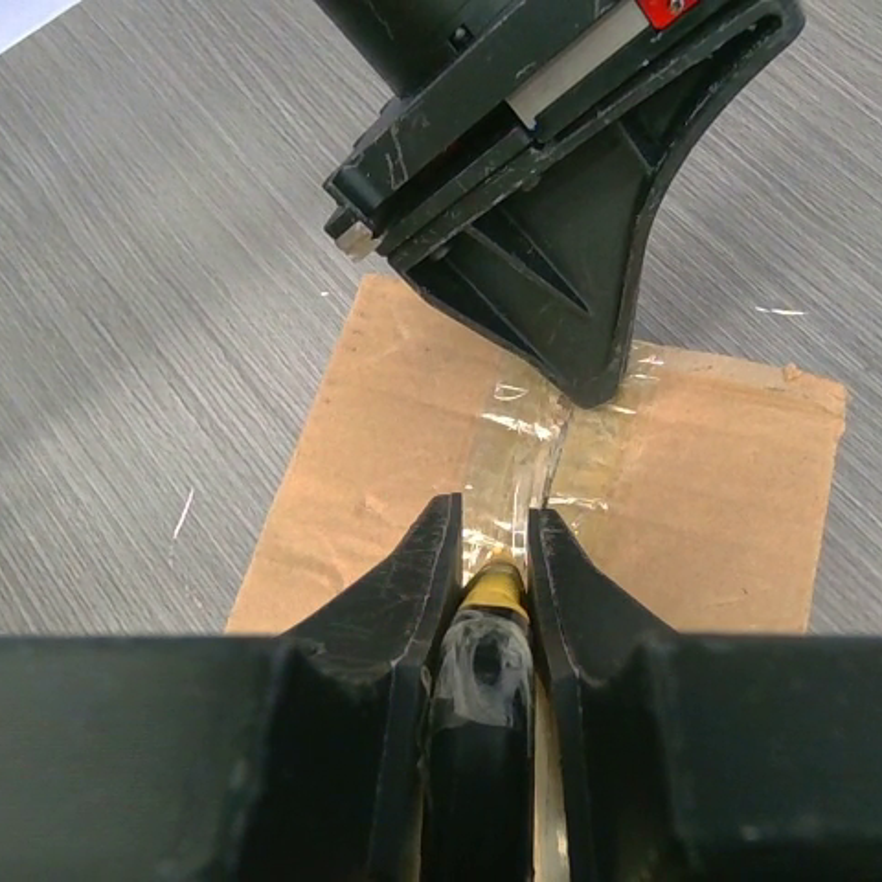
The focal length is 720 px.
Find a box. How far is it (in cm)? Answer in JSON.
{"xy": [691, 486], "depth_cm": 21.2}
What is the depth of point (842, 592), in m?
0.297
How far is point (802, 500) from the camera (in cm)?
20.7
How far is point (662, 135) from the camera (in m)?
0.147
